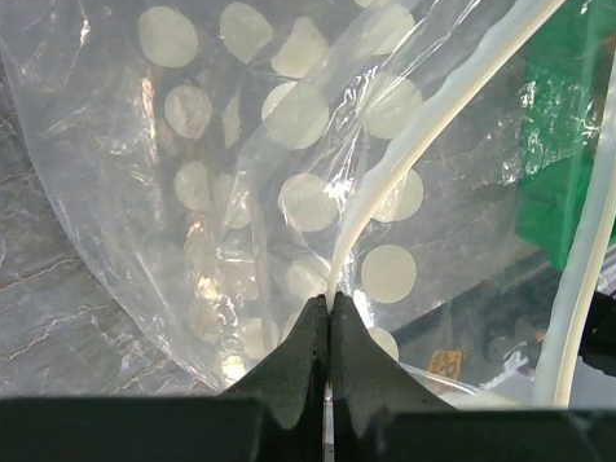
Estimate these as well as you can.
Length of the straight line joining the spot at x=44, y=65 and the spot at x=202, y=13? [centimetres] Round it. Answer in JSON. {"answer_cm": 8}
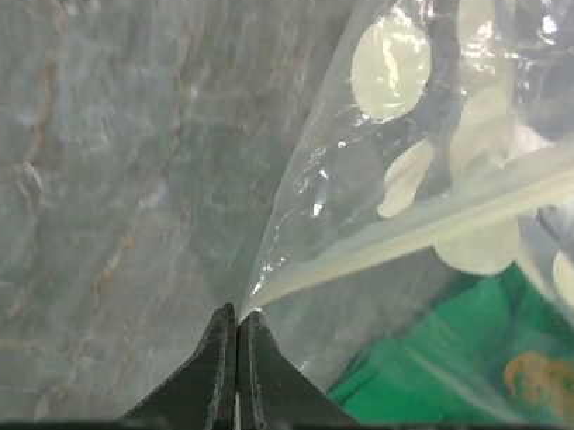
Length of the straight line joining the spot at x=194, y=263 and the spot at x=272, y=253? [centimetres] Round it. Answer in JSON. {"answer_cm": 4}
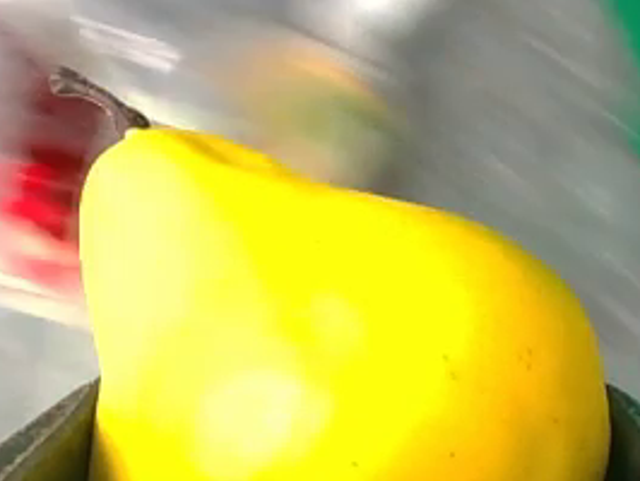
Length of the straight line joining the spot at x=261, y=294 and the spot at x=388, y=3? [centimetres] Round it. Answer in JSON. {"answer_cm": 36}
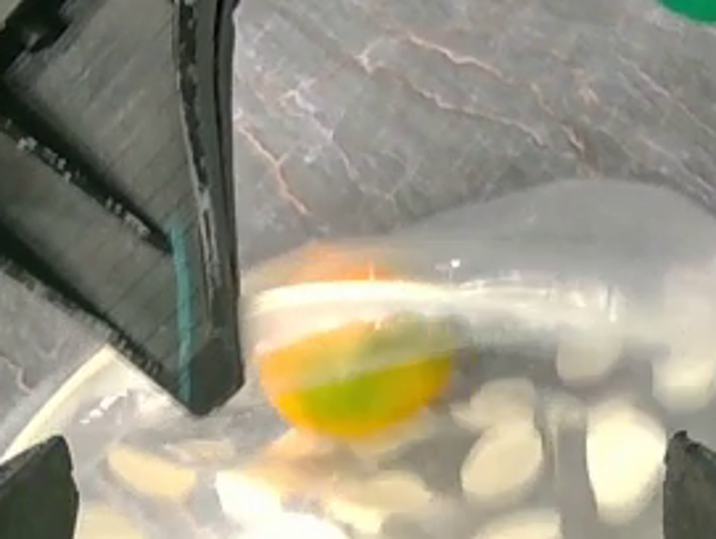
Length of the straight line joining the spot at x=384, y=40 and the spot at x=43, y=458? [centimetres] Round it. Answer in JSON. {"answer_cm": 37}
